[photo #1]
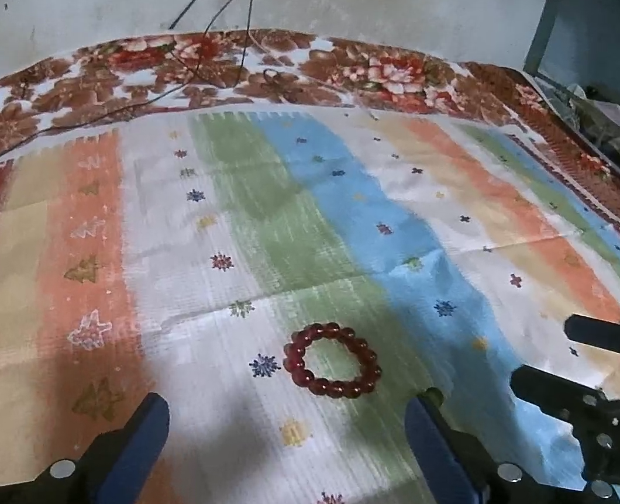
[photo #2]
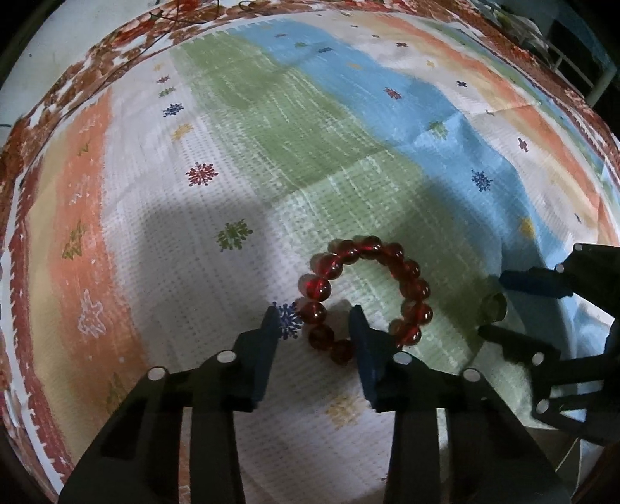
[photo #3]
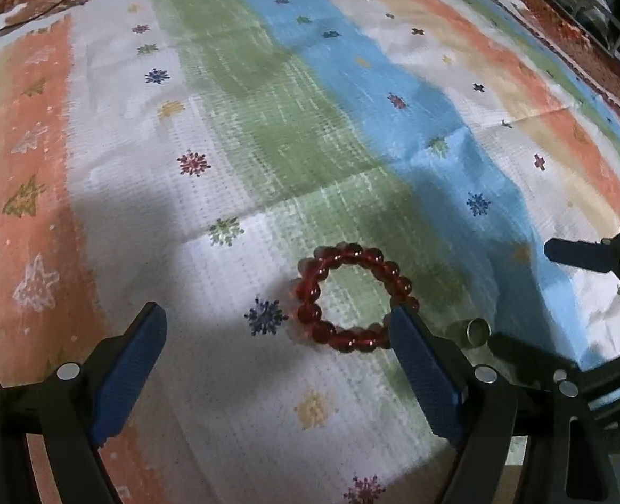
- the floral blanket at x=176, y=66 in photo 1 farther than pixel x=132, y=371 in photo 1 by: 19.3 in
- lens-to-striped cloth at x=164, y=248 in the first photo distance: 13.2 in
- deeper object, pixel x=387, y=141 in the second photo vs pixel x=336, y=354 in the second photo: Pixel x=387, y=141 in the second photo
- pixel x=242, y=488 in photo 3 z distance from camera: 5.3 in
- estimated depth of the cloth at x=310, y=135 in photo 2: 6.5 in
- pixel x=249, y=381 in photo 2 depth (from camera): 2.6 in
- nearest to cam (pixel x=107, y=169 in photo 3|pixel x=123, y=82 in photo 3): Pixel x=107, y=169 in photo 3
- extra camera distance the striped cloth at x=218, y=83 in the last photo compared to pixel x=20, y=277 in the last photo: 3.8 in
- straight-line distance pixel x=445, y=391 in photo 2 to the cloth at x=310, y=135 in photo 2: 7.0 in
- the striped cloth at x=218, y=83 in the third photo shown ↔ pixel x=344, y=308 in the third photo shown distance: 8.4 in
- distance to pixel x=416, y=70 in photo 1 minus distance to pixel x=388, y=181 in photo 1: 15.9 in
